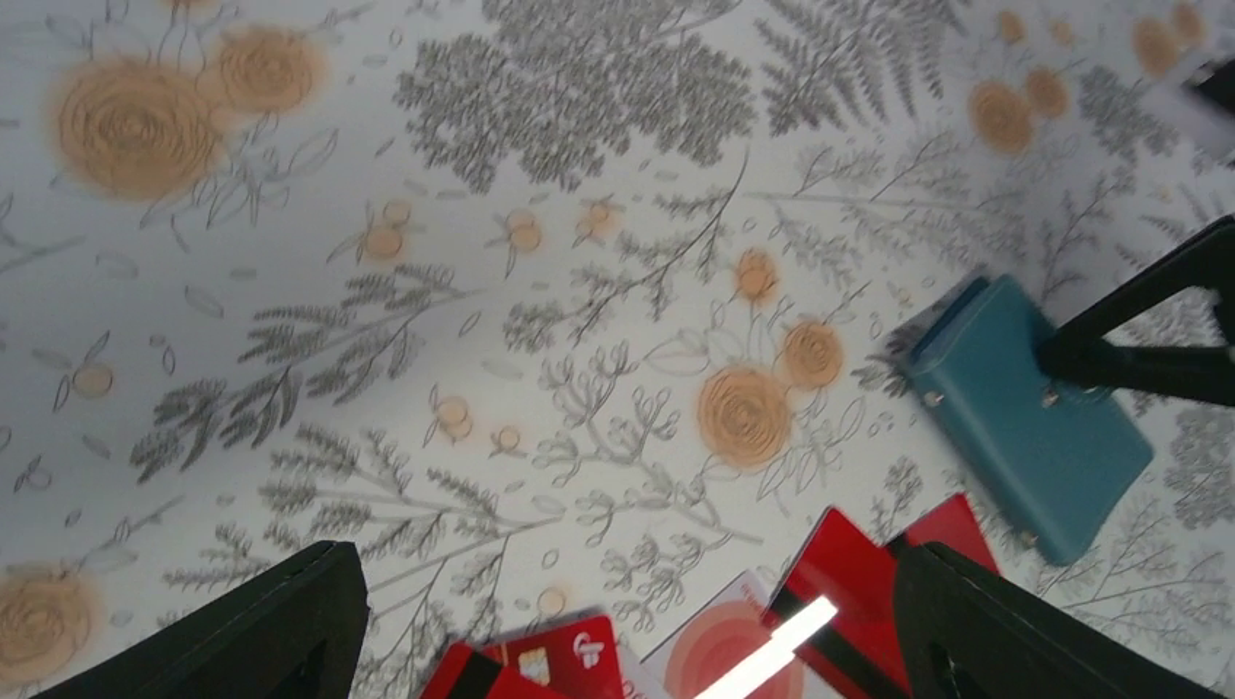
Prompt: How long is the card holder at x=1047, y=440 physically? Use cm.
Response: 10.9

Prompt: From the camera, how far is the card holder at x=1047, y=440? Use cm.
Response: 26.3

